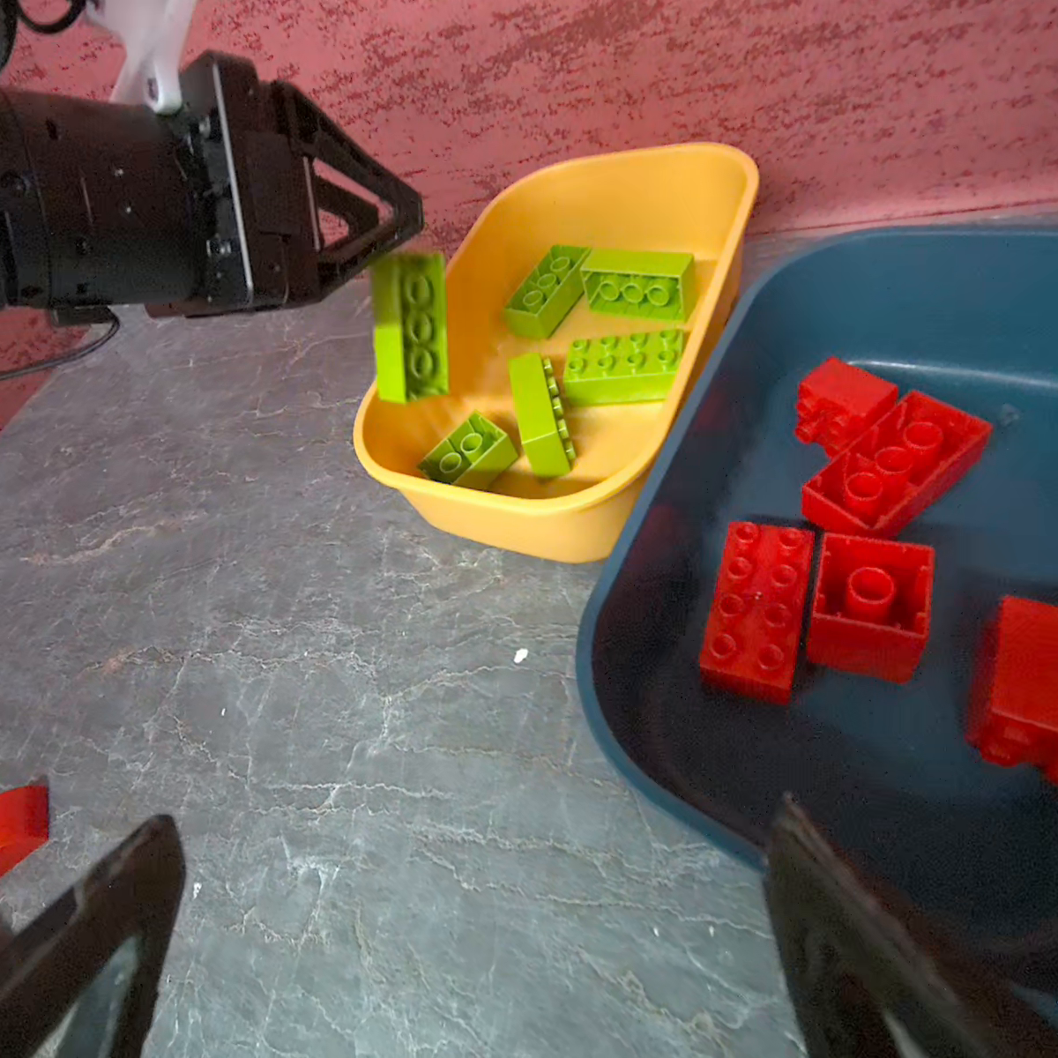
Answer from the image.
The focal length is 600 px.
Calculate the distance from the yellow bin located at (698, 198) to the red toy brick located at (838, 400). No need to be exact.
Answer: 16 cm
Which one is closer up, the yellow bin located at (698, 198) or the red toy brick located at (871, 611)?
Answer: the red toy brick
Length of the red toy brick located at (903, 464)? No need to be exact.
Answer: 7 cm
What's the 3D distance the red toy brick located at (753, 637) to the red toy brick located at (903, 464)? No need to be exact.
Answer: 9 cm
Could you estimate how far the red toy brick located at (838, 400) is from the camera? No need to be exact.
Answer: 25 cm
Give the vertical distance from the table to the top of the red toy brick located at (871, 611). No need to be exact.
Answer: 5 cm
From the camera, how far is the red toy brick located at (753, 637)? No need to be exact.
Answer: 23 cm
